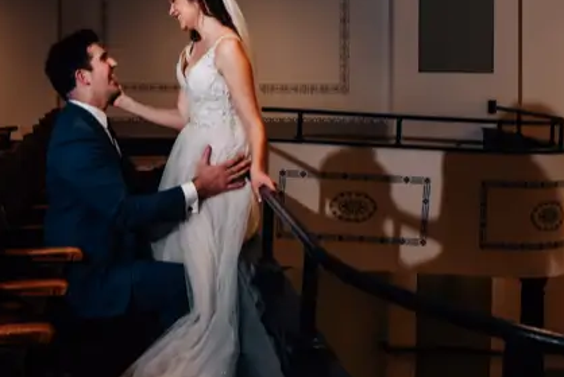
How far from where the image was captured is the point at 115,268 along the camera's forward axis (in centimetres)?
310

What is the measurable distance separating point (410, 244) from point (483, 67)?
1.38m

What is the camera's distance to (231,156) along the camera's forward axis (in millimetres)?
3299

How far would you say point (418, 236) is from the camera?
8010 mm

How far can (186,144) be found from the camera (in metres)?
3.41

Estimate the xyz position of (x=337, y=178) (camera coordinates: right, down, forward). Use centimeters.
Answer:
(37, -7, 792)

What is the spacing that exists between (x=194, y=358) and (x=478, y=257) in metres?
5.17

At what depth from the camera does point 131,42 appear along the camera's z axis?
332 inches

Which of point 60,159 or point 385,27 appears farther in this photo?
point 385,27

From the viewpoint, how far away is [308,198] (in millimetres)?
7888

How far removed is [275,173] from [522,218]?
1.63 meters

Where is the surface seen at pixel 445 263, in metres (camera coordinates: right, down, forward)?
(1.08, 0.50, 7.97)

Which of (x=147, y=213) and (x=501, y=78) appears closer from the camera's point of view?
(x=147, y=213)

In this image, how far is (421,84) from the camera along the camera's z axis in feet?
27.5

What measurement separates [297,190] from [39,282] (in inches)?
203

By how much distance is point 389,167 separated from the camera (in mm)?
7887

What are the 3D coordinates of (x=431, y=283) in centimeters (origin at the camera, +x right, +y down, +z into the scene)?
(108, 70, 877)

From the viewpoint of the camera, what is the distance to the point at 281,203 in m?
2.73

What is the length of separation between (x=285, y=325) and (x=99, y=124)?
95cm

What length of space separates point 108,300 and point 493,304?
608 cm

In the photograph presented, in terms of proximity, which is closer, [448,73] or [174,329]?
[174,329]
